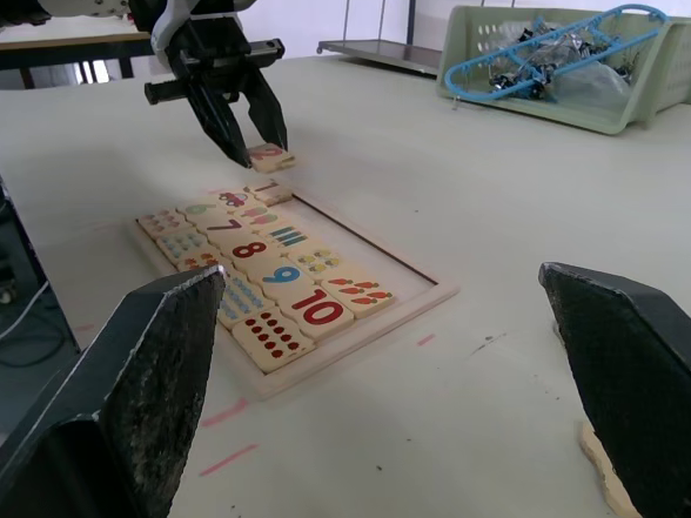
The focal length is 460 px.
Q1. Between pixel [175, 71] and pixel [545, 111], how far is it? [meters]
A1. They're about 0.416 m apart.

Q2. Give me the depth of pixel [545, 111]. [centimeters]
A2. It's about 53.7 cm away.

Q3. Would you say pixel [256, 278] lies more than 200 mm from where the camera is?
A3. Yes

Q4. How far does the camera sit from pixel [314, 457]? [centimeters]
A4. Somewhere near 17.4 cm.

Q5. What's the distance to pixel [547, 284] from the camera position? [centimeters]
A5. 9.7 cm.

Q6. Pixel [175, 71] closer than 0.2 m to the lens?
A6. No

